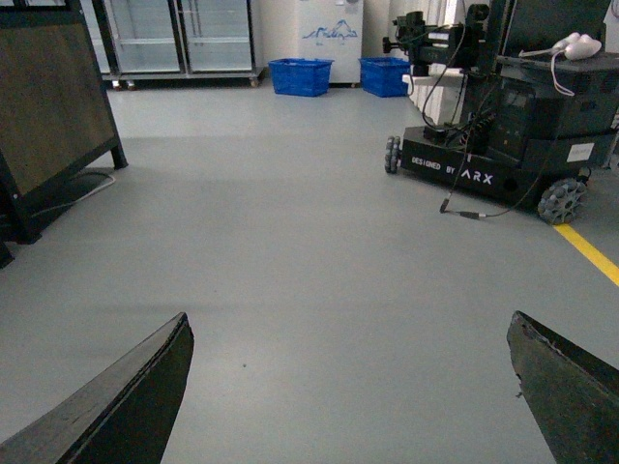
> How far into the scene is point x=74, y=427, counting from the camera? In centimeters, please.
Roughly 6.3cm.
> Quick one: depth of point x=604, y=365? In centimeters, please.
Roughly 7.7cm.
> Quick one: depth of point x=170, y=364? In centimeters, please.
Roughly 8.6cm.
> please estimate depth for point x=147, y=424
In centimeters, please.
Roughly 7.8cm.
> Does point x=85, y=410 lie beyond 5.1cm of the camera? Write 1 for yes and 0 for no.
1
